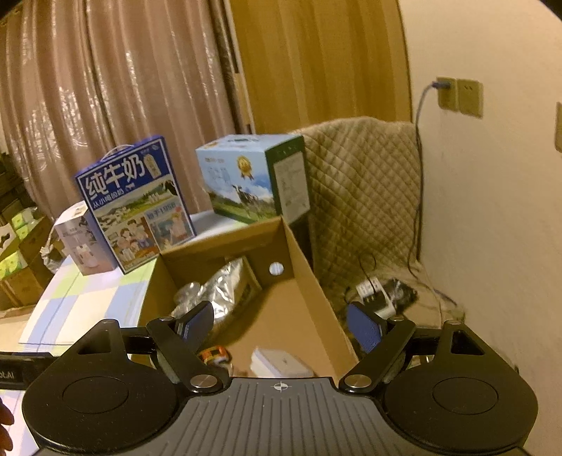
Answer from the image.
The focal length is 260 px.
**Where along the depth axis is the spot at x=276, y=226, counting from the camera?
[A] 5.1 cm
[B] 20.6 cm
[C] 41.4 cm
[D] 10.2 cm**
C

**What's the range from the camera to the spot at x=498, y=175?
[A] 42.8 cm
[B] 21.2 cm
[C] 30.1 cm**
A

**Estimate the distance between the camera and the spot at x=325, y=73.
[A] 126.9 cm
[B] 61.6 cm
[C] 261.6 cm
[D] 539.2 cm**
B

**At what distance from the camera does the spot at x=205, y=106 appear?
[A] 47.4 cm
[B] 221.3 cm
[C] 79.2 cm
[D] 132.4 cm**
D

